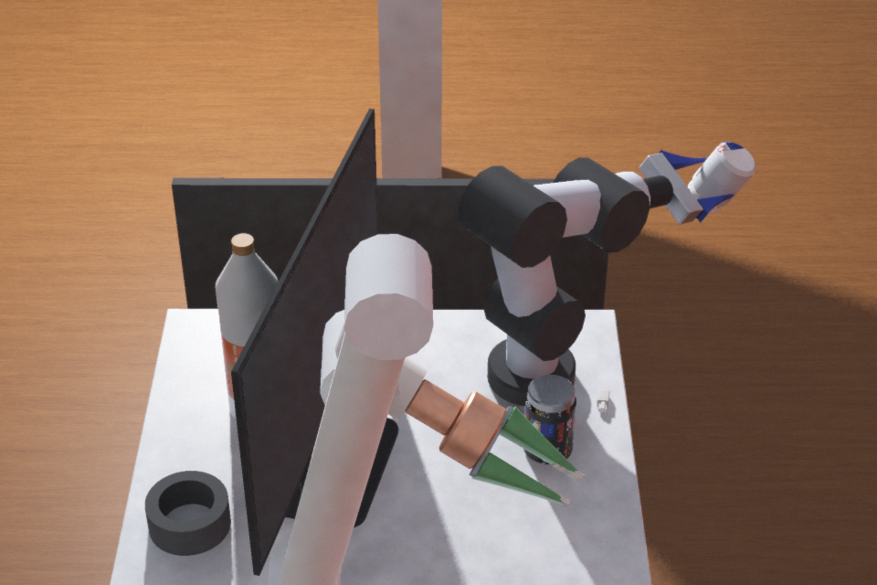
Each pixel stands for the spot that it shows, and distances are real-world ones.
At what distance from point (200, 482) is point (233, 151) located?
84.65 inches

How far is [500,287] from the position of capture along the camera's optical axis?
227.9cm

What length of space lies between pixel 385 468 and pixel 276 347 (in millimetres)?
410

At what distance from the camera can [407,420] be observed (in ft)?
7.57

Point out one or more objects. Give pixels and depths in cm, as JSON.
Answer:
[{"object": "monitor", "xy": [295, 353], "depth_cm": 197.1}]

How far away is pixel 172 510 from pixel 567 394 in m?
0.57

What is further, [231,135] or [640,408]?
[231,135]

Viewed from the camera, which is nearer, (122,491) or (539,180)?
(539,180)

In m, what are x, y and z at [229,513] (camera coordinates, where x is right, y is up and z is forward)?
(-0.287, -0.303, 2.138)

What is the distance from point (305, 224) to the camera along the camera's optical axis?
8.699 ft

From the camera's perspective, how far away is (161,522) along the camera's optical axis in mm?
2088

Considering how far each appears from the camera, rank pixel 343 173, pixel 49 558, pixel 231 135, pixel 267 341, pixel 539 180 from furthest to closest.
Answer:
1. pixel 231 135
2. pixel 49 558
3. pixel 539 180
4. pixel 343 173
5. pixel 267 341

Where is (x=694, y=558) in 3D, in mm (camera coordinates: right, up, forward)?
(508, -526, 3087)

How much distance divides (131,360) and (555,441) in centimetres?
159.0

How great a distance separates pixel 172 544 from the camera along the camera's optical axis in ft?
6.87

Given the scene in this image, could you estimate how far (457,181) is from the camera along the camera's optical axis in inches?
102.70

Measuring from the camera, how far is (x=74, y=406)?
341.9 cm

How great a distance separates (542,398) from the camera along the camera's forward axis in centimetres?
217.4
